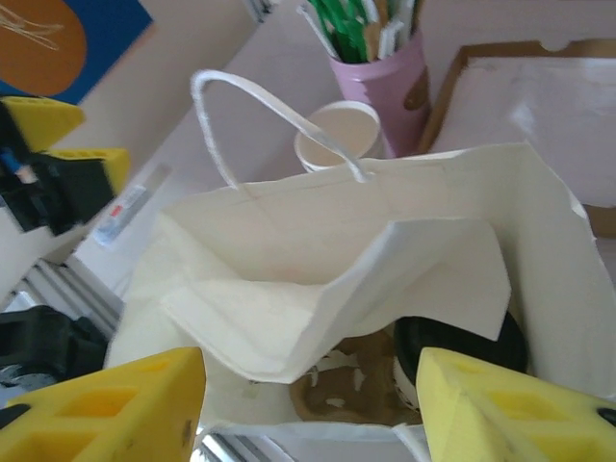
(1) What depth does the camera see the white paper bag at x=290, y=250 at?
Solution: ~9.8 inches
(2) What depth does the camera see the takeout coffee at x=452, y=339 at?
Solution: ~9.6 inches
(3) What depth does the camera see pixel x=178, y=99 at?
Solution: ~32.4 inches
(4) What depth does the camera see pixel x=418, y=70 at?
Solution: ~16.5 inches
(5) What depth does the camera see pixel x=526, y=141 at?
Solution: ~16.6 inches
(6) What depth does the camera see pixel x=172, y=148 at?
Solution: ~28.5 inches
